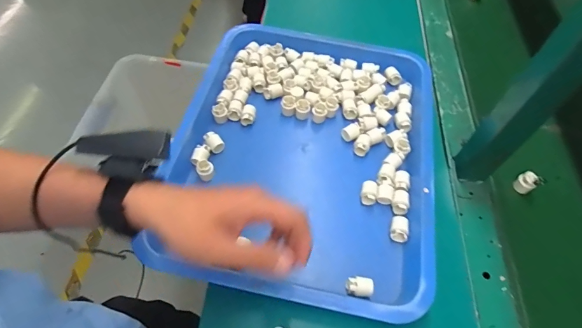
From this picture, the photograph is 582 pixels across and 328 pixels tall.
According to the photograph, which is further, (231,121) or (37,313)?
(231,121)

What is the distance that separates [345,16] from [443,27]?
0.433 metres

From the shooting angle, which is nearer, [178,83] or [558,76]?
[558,76]

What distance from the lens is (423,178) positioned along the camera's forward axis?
1.571 feet

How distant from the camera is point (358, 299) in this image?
38.7 cm

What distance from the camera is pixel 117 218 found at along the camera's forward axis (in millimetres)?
307

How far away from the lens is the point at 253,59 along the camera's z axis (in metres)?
0.616

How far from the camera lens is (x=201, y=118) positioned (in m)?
0.530

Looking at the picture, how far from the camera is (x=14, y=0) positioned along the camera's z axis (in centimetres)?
215.6

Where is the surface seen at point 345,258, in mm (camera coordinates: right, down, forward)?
(67, 117, 454)

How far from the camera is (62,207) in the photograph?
1.065 ft

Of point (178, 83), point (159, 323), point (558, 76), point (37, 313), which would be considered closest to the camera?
point (558, 76)

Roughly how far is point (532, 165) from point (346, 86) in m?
0.292

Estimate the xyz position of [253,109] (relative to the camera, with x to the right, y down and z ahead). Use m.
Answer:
(-0.056, -0.080, 0.543)

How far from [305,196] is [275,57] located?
260 millimetres

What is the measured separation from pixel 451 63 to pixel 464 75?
0.032 meters

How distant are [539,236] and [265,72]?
0.460 meters

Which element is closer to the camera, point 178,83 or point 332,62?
point 332,62

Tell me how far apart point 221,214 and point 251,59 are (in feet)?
1.284

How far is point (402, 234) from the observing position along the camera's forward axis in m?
0.447

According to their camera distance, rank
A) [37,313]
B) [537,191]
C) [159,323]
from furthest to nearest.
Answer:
[159,323], [537,191], [37,313]

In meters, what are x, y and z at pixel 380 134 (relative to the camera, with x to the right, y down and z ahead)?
(0.129, -0.043, 0.534)

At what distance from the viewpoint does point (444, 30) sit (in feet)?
2.365
